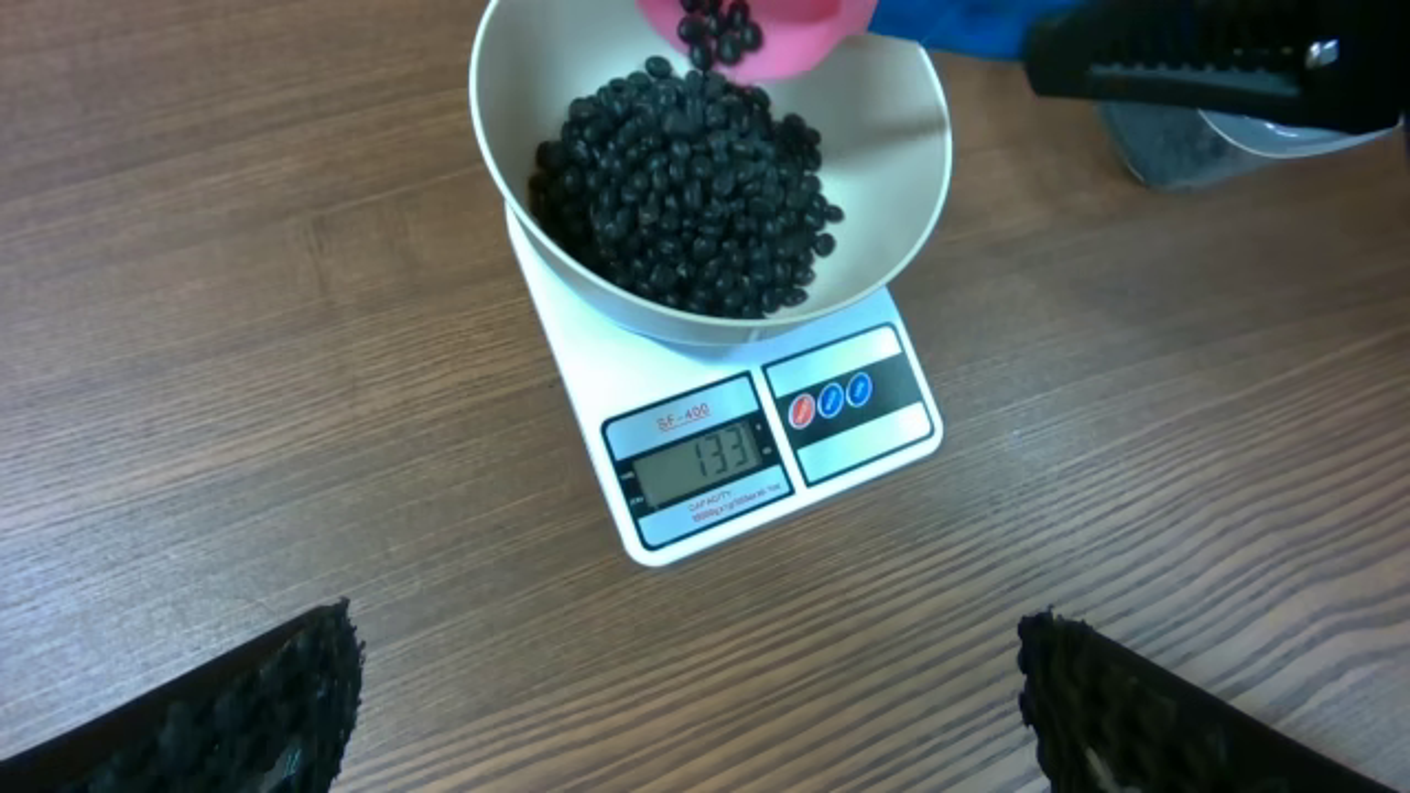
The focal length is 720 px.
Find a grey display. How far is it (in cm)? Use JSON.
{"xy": [717, 454], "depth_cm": 29.5}
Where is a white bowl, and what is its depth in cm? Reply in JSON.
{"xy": [556, 45], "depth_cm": 27.3}
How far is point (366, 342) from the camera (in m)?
0.299
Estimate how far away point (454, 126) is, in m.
0.334
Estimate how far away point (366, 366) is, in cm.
29.6
